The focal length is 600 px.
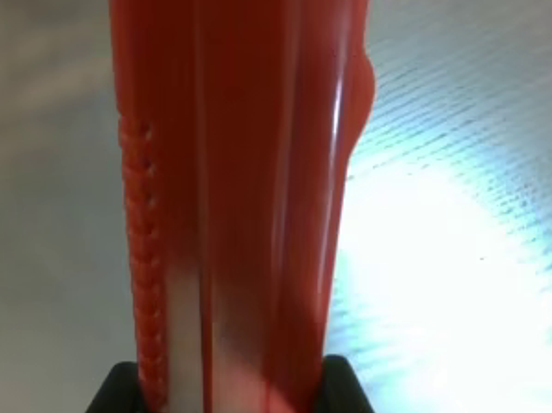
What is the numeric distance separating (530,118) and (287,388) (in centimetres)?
21.2

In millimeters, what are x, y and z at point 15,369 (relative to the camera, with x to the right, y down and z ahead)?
(-129, 81, 287)

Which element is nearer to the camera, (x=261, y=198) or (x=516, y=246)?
(x=261, y=198)

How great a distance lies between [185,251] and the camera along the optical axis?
2.64 inches

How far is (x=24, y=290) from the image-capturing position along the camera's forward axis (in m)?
0.27

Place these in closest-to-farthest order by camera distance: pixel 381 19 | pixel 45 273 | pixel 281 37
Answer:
pixel 281 37 → pixel 381 19 → pixel 45 273

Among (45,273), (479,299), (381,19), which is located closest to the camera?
(381,19)

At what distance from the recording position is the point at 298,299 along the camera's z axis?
70 mm

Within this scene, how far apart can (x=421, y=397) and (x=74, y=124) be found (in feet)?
0.70

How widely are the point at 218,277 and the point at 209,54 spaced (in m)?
0.03

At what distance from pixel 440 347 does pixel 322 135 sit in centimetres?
25.9

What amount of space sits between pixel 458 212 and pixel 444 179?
0.058 ft

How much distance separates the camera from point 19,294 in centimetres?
26.9

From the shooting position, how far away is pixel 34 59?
22.5 cm

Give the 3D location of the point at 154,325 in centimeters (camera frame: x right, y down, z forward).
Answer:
(-1.5, 1.4, 7.1)

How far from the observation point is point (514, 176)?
0.861 ft

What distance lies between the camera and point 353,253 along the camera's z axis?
0.895 ft

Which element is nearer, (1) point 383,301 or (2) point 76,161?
(2) point 76,161

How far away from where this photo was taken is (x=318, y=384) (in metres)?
0.08

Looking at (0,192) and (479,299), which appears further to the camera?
(479,299)

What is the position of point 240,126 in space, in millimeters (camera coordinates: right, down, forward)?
(-4, -8, 61)

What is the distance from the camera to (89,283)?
0.27 metres

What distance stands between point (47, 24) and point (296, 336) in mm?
193
